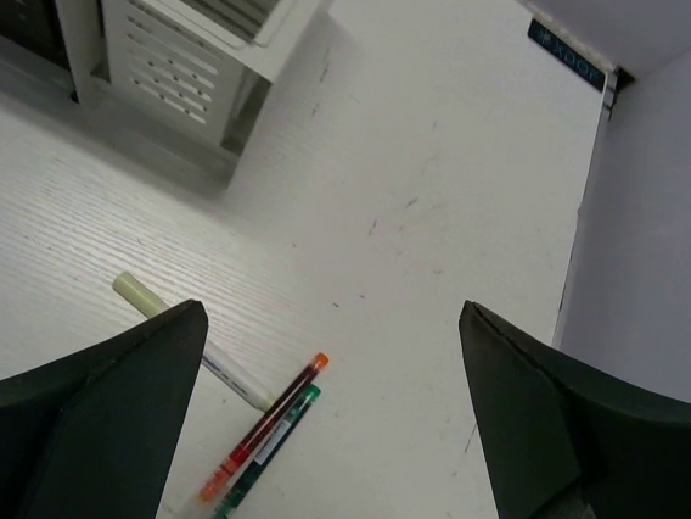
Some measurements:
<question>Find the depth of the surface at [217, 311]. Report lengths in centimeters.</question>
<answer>around 31.0 centimeters</answer>
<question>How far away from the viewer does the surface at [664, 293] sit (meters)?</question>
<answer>around 0.387 meters</answer>
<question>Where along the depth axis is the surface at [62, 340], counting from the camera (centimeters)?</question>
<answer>around 27.4 centimeters</answer>
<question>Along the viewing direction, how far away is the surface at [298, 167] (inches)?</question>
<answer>around 14.1 inches</answer>
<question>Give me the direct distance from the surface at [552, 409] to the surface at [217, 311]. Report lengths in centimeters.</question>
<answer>around 25.7 centimeters</answer>
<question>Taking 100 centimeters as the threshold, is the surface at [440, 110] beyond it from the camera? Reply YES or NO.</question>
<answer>NO</answer>
